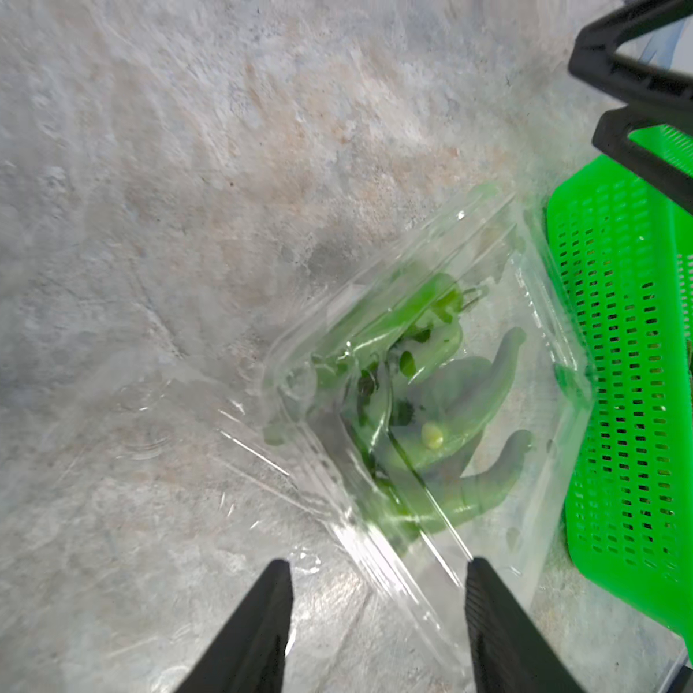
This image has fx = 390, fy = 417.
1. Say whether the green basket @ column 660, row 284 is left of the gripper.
No.
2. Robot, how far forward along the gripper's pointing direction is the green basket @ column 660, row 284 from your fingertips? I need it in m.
Around 0.165 metres forward.
